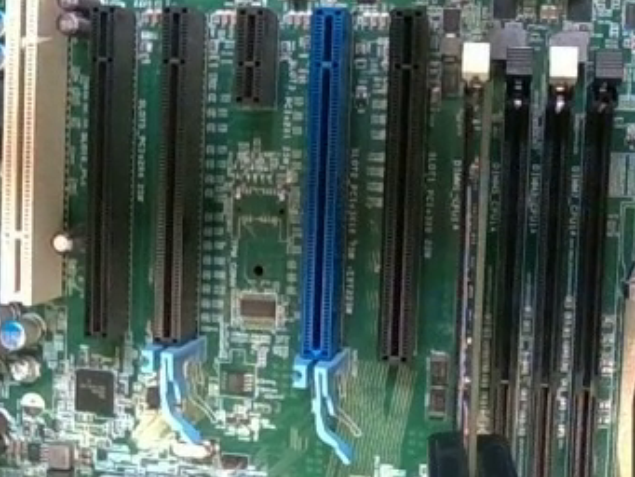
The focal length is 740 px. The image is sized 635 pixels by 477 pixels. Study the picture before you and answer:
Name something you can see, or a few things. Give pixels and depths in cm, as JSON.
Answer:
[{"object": "ram", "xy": [472, 282], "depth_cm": 18.8}]

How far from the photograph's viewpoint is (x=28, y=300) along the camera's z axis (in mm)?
207

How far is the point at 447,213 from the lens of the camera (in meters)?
0.190

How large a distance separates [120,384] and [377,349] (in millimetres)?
75

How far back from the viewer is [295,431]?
208mm

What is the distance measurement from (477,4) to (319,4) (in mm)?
42

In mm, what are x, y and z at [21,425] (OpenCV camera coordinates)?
(-85, 54, 229)

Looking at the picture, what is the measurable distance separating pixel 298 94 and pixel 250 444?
98 mm

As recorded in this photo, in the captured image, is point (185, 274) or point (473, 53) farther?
point (185, 274)

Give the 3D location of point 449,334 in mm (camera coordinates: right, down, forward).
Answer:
(35, 25, 194)

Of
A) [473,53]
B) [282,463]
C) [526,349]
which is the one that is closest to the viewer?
[473,53]

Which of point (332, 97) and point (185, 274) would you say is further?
point (185, 274)

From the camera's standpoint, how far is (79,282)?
0.220 meters

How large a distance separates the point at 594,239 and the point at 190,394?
0.119 meters

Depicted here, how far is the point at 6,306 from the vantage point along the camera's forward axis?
0.726 ft

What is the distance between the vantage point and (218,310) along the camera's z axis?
0.210 m

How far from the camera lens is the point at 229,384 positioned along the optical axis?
0.690ft

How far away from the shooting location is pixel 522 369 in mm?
189
